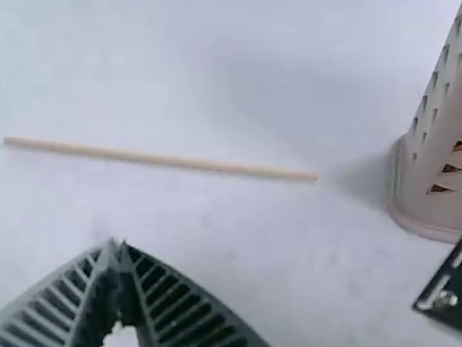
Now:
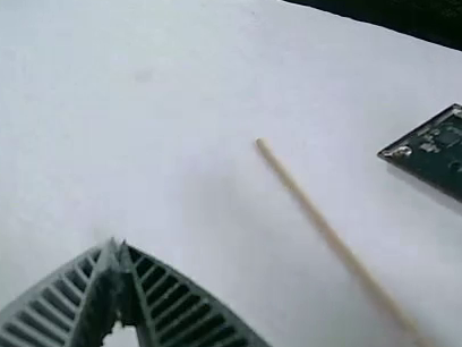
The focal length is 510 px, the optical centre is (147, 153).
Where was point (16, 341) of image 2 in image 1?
on the gripper
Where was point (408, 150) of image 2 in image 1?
moved
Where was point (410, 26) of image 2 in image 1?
out of view
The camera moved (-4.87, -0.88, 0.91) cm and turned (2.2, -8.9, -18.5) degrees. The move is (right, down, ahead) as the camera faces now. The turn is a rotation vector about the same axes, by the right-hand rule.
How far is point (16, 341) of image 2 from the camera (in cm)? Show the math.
Match in image 1: it moves with the camera, so can't triangulate
Estimated depth: about 9.5 cm
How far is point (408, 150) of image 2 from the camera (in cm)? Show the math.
Match in image 1: it moved, so can't triangulate
Estimated depth: about 33.5 cm
